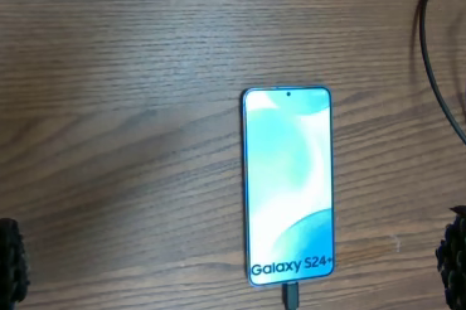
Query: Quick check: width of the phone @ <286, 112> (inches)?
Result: 2.9 inches
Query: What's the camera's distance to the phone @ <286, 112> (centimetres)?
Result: 32.8 centimetres
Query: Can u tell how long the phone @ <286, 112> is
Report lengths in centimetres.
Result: 15.6 centimetres
